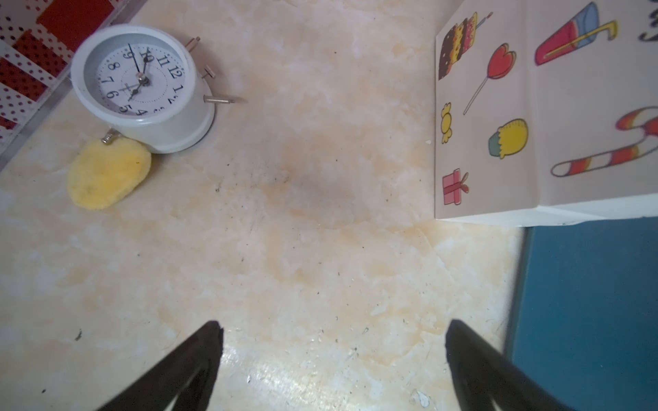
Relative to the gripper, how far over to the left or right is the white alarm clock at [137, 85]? Left by 15.2 centimeters.
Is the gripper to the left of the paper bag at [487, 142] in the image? Yes.
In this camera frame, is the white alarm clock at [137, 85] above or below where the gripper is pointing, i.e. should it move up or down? Up.
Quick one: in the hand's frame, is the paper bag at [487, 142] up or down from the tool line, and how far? Up by 4.4 centimeters.
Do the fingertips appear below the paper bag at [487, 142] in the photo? Yes.
